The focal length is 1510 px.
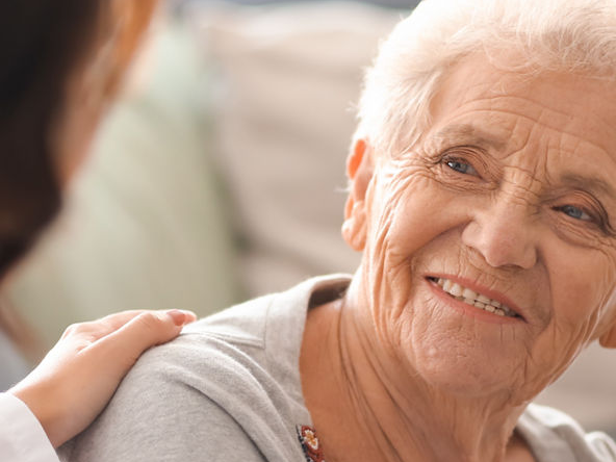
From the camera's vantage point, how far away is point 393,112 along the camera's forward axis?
1.29m

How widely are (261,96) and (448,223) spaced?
43.2 inches

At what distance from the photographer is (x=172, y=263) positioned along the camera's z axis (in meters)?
2.09

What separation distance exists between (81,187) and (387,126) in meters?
0.82

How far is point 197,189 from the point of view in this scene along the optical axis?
224 centimetres

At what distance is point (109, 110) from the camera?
87 centimetres

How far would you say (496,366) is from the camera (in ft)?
3.96

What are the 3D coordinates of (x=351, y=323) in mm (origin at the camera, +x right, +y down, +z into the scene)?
(37, 79, 1301)

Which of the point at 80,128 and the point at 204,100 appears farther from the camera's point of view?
the point at 204,100

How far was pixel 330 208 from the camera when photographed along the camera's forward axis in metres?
2.28

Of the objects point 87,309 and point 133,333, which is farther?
point 87,309

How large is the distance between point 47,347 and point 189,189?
0.48 m

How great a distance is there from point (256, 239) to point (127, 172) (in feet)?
0.89

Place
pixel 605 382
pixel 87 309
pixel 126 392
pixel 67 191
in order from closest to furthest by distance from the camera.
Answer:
pixel 67 191, pixel 126 392, pixel 87 309, pixel 605 382

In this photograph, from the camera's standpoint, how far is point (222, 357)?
45.9 inches

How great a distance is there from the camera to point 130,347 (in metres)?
1.17

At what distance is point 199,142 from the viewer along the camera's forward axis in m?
2.31

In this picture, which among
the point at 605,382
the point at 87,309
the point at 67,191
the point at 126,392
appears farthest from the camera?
the point at 605,382

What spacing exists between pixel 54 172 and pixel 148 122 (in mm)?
1461

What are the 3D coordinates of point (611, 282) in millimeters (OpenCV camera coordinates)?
(252, 43, 1261)

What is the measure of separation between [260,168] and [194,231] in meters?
0.17

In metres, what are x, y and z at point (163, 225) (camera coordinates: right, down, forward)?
(-0.20, -0.01, 2.11)

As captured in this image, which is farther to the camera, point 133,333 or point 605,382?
point 605,382
